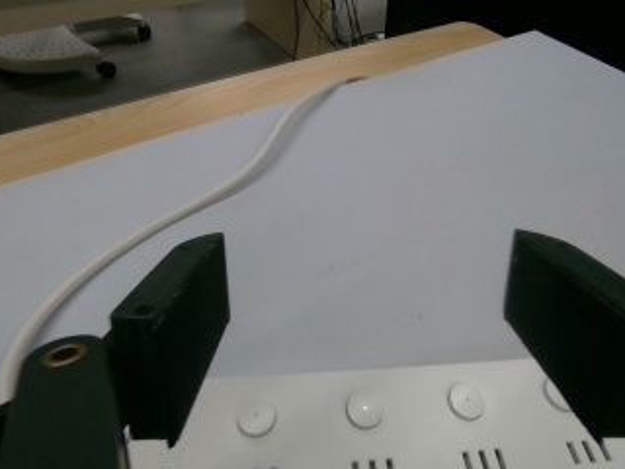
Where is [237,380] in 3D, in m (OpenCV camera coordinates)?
(-0.030, 0.059, 0.172)

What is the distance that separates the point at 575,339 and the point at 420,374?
0.103 metres

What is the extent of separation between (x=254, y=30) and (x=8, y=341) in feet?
6.298

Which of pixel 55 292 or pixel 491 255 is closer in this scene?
pixel 55 292

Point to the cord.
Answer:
(231, 184)

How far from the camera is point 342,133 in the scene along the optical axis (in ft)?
1.121

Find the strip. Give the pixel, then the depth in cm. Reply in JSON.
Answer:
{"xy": [377, 411], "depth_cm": 16.4}

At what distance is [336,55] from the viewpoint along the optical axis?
47.2cm

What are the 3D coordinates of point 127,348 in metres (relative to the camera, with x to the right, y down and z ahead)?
(-0.029, 0.018, 0.068)

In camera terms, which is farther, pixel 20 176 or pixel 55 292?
pixel 20 176

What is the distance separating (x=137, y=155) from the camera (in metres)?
0.312

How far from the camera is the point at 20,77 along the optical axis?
5.021ft

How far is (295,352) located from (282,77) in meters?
0.316

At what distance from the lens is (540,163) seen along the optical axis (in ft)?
1.076

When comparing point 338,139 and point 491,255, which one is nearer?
point 491,255

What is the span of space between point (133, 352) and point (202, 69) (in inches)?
67.64

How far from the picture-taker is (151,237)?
0.857 ft

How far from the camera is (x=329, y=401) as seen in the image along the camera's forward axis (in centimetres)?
16.7

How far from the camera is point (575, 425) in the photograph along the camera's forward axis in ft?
0.536
